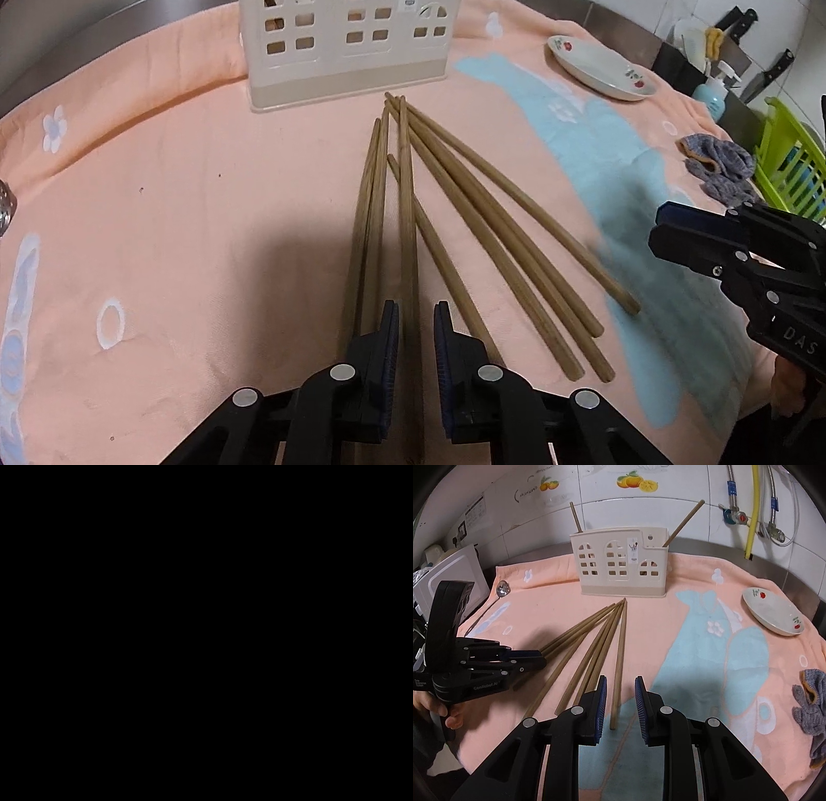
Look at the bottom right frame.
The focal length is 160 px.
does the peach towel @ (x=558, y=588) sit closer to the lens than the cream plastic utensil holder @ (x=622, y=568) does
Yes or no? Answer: no
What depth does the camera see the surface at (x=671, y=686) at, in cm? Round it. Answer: 17 centimeters
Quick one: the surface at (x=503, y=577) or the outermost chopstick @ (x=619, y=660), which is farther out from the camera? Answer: the surface at (x=503, y=577)
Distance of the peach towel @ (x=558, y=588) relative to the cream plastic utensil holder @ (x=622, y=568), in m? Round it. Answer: 0.20 meters
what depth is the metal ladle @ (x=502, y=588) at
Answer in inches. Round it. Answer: 17 inches
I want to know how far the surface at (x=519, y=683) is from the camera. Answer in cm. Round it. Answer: 19 centimeters
